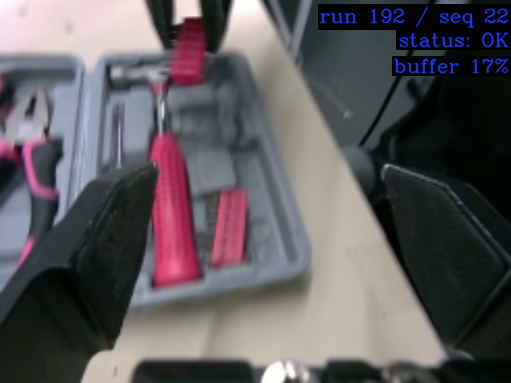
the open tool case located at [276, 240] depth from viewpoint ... 19 cm
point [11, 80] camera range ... 23 cm
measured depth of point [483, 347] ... 6 cm
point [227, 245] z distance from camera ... 18 cm
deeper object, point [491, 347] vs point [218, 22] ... point [218, 22]
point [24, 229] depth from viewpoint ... 18 cm
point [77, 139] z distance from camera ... 20 cm
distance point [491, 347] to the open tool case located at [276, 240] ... 13 cm
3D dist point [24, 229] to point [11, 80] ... 13 cm
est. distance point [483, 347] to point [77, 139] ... 22 cm
